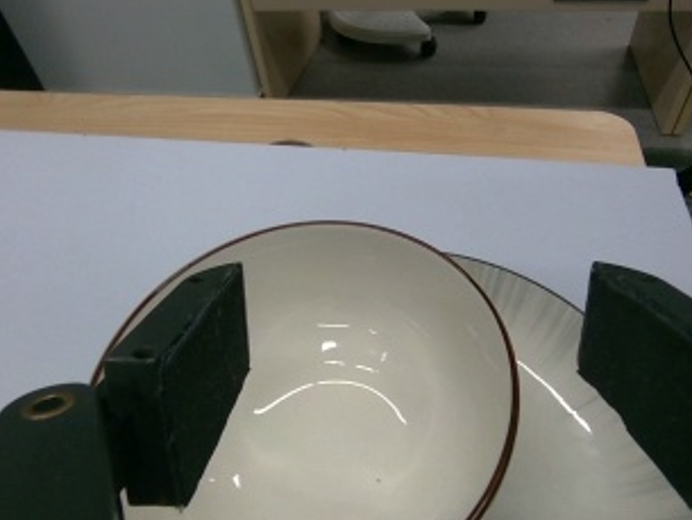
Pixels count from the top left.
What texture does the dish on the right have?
Radiating ribbed lines
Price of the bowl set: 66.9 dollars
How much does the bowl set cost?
The bowl set costs 66.9 dollars.
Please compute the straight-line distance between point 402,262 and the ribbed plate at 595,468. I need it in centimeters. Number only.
9.8
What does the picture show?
A pale bowl with a thin dark reddish-brown rim overlaps a ribbed dish on a white-covered table, with black gripper fingers at the sides.
